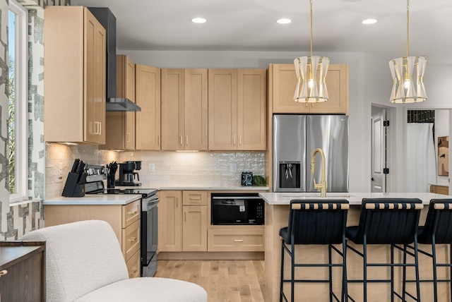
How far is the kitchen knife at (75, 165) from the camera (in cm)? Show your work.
Opposite edges: (77, 158), (73, 172)
Physical size across the view ≈ 12.8 cm
Size in the image = sqrt((77 - 73)^2 + (172 - 158)^2) = 15 px
Focal length ≈ 420 px
Depth = focal length * physical size / size in the image = 420 * 12.8 / 15 = 358.4 cm
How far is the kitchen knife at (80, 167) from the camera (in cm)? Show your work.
Opposite edges: (82, 160), (78, 173)
Physical size across the view ≈ 11.4 cm
Size in the image = sqrt((82 - 78)^2 + (173 - 160)^2) = 14 px
Depth = focal length * physical size / size in the image = 420 * 11.4 / 14 = 342.0 cm
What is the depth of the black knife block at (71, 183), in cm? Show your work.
Opposite edges: (72, 172), (72, 197)
Physical size across the view ≈ 21.3 cm
Size in the image = 197 - 172 = 25 px
Depth = focal length * physical size / size in the image = 420 * 21.3 / 25 = 357.8 cm
